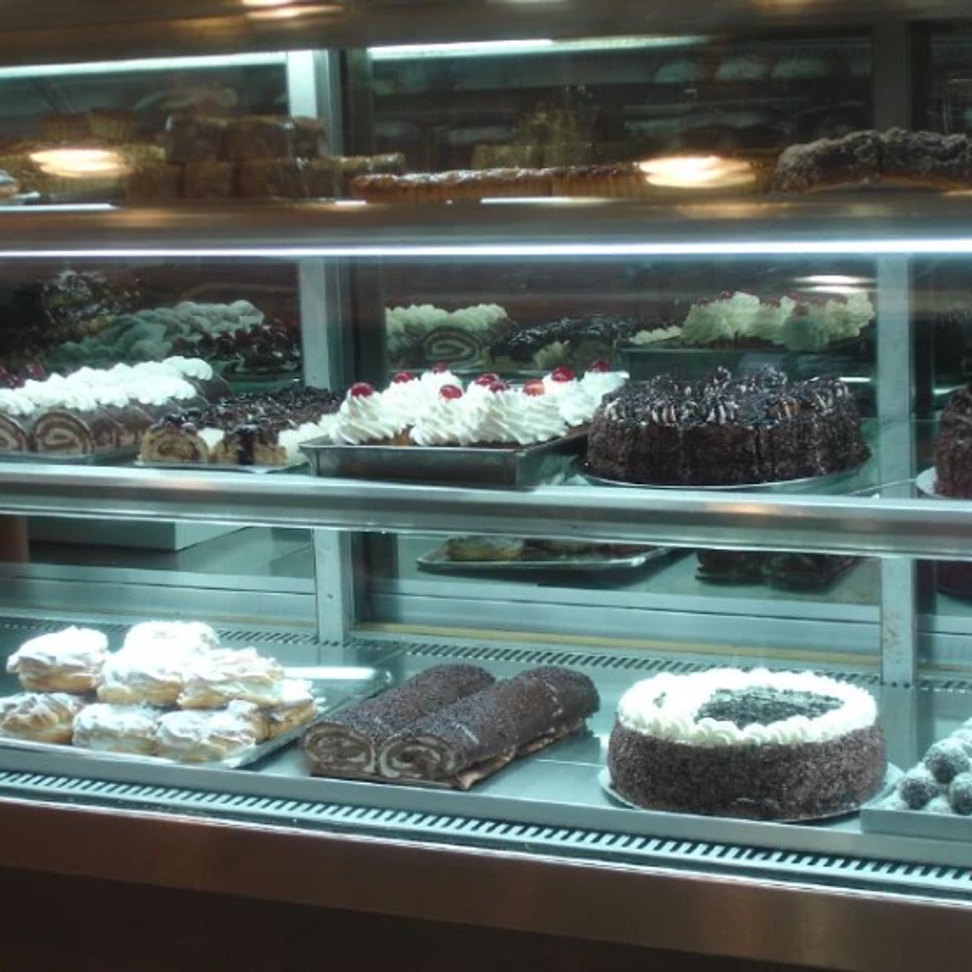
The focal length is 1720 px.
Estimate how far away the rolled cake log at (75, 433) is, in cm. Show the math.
Endpoints: (29, 432), (121, 431)
Actual size ≈ 19.0 cm
Apparent size = √((121 - 29)² + (432 - 431)²) = 92 px
Distance = focal length × actual size / apparent size = 1720 × 19.0 / 92 = 355.2 cm
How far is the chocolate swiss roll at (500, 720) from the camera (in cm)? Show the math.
Endpoints: (388, 780), (591, 677)
Actual size ≈ 39.8 cm
Apparent size = √((591 - 388)² + (780 - 677)²) = 228 px
Distance = focal length × actual size / apparent size = 1720 × 39.8 / 228 = 300.2 cm
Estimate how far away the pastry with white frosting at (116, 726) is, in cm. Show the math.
Endpoints: (72, 722), (156, 730)
Actual size ≈ 15.6 cm
Apparent size = √((156 - 72)² + (730 - 722)²) = 84 px
Distance = focal length × actual size / apparent size = 1720 × 15.6 / 84 = 319.4 cm
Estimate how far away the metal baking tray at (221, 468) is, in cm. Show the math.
Endpoints: (136, 466), (309, 467)
Actual size ≈ 33.3 cm
Apparent size = √((309 - 136)² + (467 - 466)²) = 173 px
Distance = focal length × actual size / apparent size = 1720 × 33.3 / 173 = 331.1 cm
